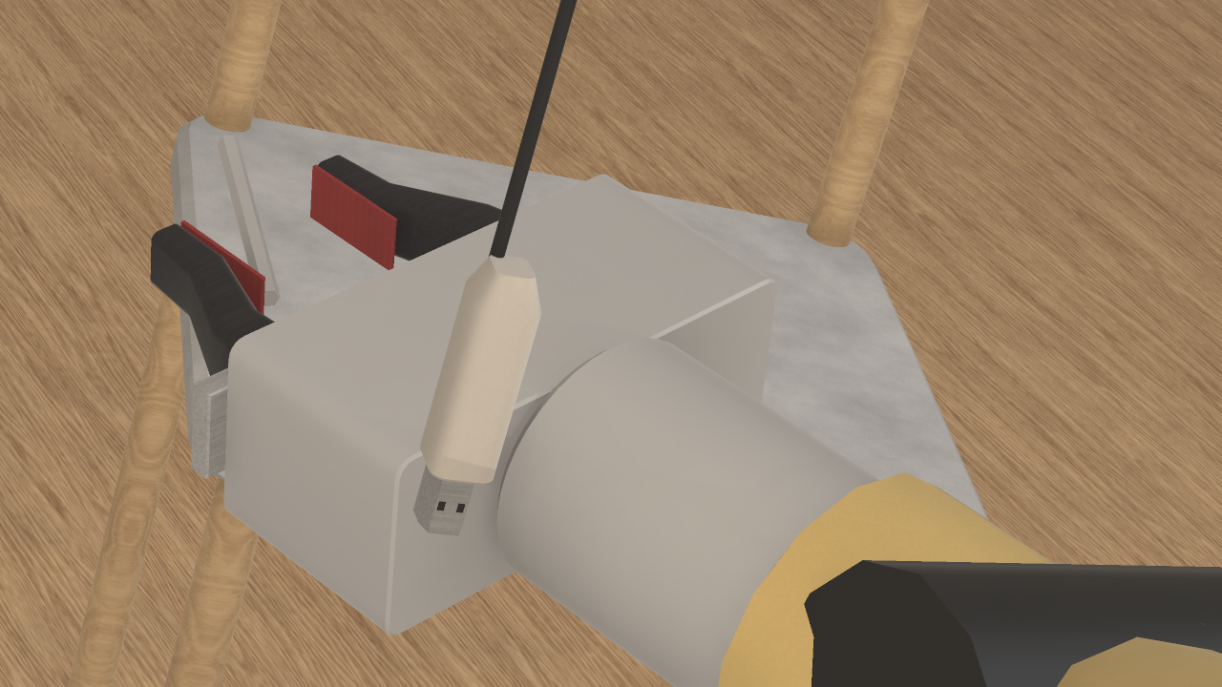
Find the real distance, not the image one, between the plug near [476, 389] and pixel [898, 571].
4.8 inches
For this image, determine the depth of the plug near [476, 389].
24.2 inches
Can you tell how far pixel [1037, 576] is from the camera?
27.8 inches
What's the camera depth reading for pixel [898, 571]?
27.5 inches
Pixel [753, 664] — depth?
29.0 inches
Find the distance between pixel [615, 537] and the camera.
30.1 inches
